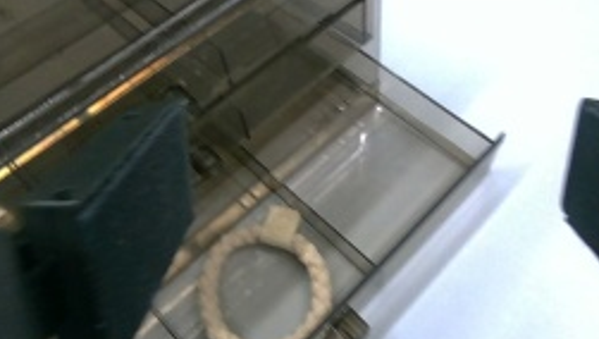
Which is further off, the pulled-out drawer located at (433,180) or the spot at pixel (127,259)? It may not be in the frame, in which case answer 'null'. the pulled-out drawer located at (433,180)
